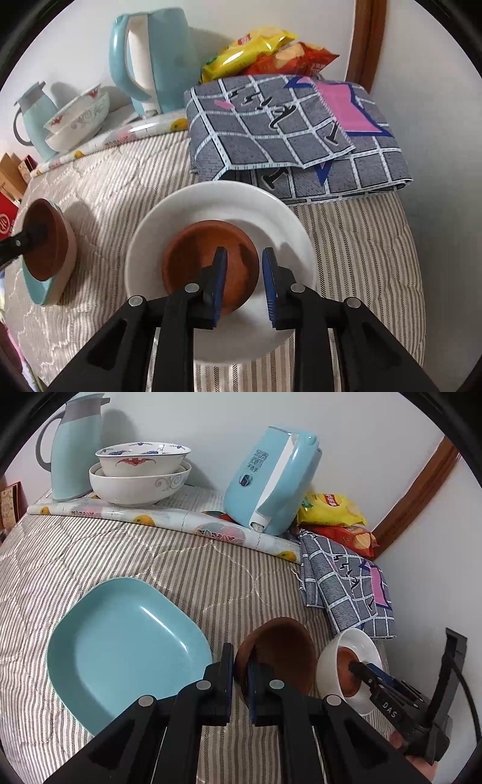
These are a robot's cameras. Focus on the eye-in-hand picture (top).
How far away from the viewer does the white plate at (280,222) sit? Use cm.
12.3 centimeters
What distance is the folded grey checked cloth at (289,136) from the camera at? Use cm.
18.9 centimeters
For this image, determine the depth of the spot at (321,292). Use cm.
14.3 centimeters
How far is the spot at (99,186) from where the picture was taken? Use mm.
221 millimeters
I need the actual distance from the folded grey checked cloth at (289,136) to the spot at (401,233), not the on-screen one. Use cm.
18.0 centimeters
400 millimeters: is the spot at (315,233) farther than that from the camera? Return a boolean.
false
